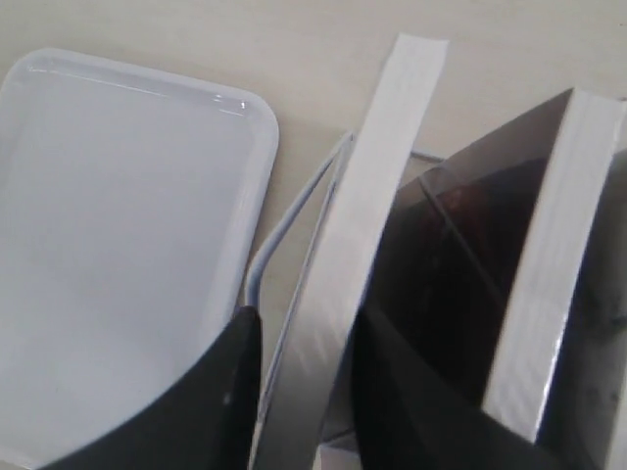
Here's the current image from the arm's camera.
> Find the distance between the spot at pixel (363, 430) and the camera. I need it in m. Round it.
0.10 m
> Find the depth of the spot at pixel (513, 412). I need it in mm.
88 mm
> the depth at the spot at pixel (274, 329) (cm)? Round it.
31 cm
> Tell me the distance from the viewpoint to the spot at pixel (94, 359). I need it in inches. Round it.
12 in
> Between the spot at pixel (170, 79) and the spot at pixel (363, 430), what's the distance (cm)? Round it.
29 cm
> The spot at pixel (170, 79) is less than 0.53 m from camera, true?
yes
